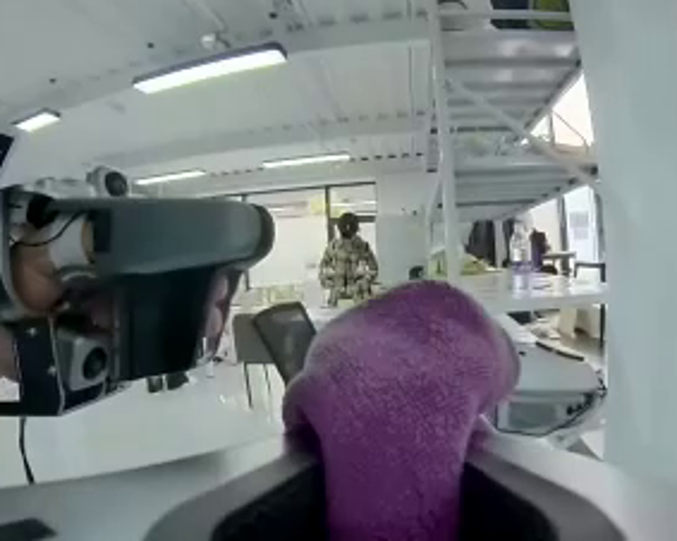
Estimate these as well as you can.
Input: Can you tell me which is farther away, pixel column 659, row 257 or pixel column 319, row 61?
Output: pixel column 319, row 61
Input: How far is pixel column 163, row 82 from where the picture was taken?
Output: 93.0 inches
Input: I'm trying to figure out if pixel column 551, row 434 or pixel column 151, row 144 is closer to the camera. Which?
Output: pixel column 551, row 434
